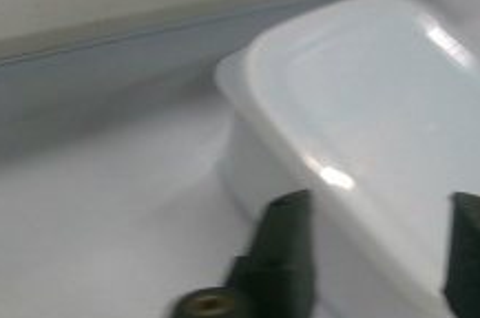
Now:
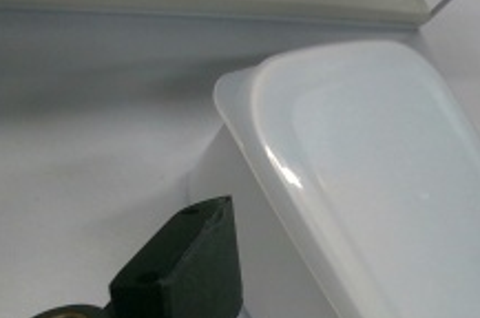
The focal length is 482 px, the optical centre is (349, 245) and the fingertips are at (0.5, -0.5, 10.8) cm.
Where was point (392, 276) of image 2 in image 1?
[411, 207]
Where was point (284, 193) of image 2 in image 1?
[299, 157]
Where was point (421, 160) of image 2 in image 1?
[426, 98]
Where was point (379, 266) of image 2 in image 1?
[396, 200]
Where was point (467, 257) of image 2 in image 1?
out of view
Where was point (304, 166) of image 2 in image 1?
[310, 127]
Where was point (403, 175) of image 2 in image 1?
[410, 116]
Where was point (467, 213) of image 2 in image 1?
out of view
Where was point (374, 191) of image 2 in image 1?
[383, 135]
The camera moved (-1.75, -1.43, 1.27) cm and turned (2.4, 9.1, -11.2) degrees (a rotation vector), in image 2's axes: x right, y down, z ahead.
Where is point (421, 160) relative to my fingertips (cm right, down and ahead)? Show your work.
Same point in image 1: (426, 98)
Lens distortion: small
Without the rotation = (426, 98) rotated by (-2.4, -9.1, 11.2) degrees = (373, 132)
Shift in x = 373 - 421 = -48 px
Pixels from centre = 373 - 349 = 24 px
Depth = (focal length · move right - pixels from centre · move ahead) / shift = (482 · (-1.75) - 24 · 1.27) / (-48) = (-843.5 - 30.48) / (-48) = -873.98 / (-48) = 18.2 cm
Right of the camera = (x - centre x) · depth / focal length = (421 - 349) · 18.2 / 482 = 2.7 cm
Down from the camera = (y - centre y) · depth / focal length = (160 - 245) · 18.2 / 482 = -3.2 cm
Offset = (right, down, depth) - fingertips = (2.7, -3.2, 18.2) - (0.5, -0.5, 10.8) = (2.2, -2.7, 7.4) cm
Is that point where the fingertips would close? no
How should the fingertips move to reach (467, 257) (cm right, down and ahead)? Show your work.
Same point in image 1: out of view, so can't triangulate
Depth by eye ≈ 17.3 cm
Right of the camera = (x - centre x) · depth / focal length = (467 - 349) · 17.3 / 482 = 4.2 cm
Down from the camera = (y - centre y) · depth / focal length = (257 - 245) · 17.3 / 482 = 0.4 cm
Offset = (right, down, depth) - fingertips = (4.2, 0.4, 17.3) - (0.5, -0.5, 10.8) = (3.7, 0.9, 6.5) cm
Is that point where the fingertips would close? no
